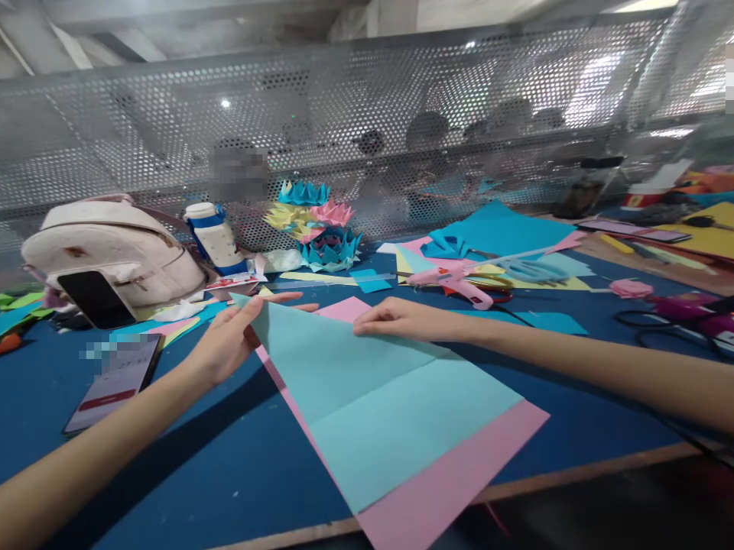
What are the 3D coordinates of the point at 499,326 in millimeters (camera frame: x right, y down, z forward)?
(125, 66, 270)

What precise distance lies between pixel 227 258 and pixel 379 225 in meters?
0.469

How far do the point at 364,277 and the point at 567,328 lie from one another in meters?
0.311

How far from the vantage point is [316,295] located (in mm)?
459

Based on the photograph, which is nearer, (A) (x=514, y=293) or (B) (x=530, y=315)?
(B) (x=530, y=315)

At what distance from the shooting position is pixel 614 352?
0.251 meters

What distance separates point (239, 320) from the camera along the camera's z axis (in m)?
0.227

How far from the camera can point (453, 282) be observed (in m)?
0.417

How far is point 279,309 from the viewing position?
0.860 feet

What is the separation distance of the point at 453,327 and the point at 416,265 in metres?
0.295

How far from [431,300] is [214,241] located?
46.0 cm

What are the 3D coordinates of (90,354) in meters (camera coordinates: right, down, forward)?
(-0.480, 0.188, 0.323)

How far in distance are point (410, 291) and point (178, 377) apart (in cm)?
38.6

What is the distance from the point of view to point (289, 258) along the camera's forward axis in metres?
0.543

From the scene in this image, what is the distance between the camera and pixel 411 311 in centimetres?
28.8

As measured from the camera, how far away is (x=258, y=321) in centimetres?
25.6

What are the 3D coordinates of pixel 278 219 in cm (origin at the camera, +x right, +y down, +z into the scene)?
(-19.0, -15.8, 47.8)

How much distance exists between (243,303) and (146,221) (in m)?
0.335

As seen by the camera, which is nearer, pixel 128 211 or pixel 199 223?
pixel 128 211

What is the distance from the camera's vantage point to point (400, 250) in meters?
0.619
